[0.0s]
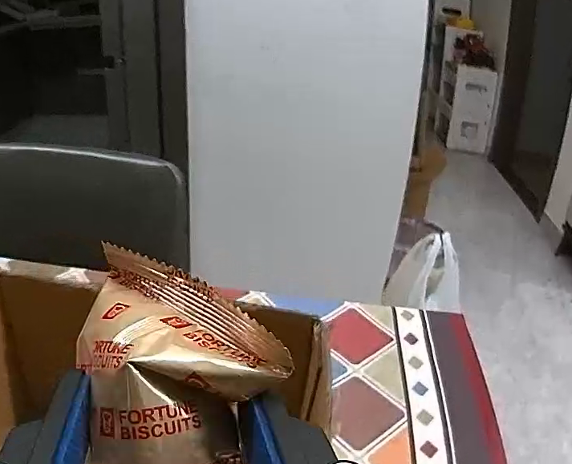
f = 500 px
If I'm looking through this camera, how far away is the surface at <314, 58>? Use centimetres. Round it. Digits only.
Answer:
117
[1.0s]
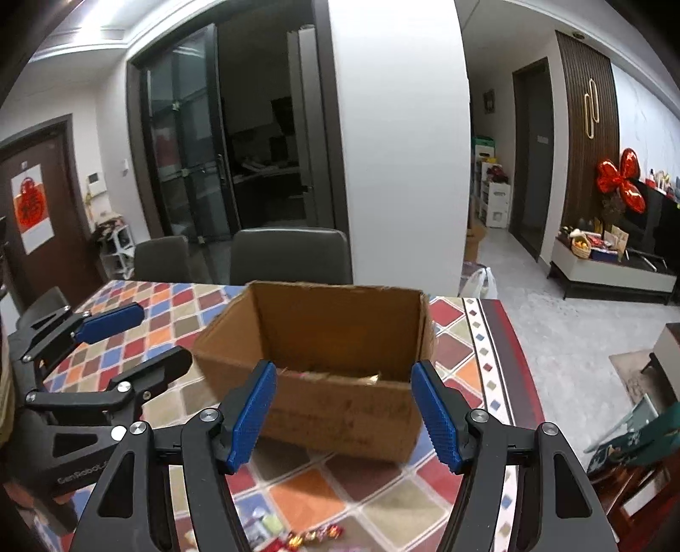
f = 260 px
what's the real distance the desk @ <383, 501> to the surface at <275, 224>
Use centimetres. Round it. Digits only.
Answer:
335
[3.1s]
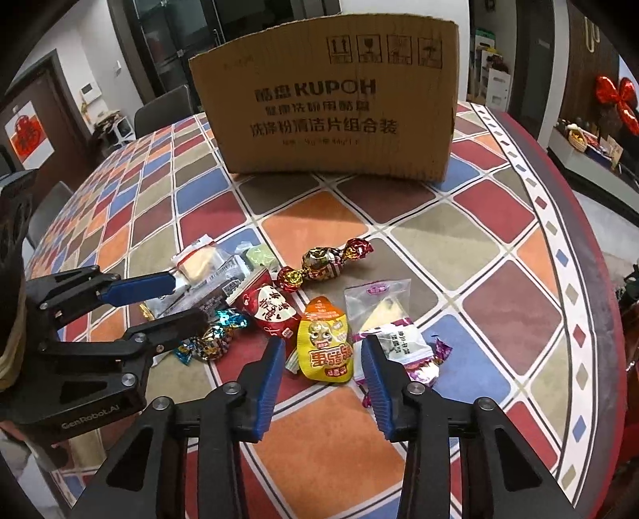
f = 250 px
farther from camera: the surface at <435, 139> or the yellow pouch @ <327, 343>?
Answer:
surface at <435, 139>
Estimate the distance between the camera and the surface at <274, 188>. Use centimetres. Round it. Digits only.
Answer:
23
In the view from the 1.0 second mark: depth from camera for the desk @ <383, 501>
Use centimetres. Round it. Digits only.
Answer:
22
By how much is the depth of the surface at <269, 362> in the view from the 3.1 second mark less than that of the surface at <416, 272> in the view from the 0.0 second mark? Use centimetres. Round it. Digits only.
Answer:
138
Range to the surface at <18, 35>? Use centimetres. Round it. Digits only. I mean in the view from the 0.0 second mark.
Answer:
287
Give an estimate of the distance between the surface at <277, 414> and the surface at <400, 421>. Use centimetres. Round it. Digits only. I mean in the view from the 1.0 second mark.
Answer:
12
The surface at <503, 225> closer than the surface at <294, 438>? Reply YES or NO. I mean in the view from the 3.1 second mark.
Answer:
NO.
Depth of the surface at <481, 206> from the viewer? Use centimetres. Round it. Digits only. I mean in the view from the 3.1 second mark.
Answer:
18
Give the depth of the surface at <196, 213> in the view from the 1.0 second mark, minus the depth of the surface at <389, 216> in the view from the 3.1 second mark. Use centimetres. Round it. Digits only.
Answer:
136
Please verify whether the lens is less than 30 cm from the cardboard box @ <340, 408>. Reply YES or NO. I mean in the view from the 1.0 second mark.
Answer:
YES.
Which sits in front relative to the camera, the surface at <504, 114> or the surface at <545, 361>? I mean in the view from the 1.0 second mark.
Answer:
surface at <545, 361>
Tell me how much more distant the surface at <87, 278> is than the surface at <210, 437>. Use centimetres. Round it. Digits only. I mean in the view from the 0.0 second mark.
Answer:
44
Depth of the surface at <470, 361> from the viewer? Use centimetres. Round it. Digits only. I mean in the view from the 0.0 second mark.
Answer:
49
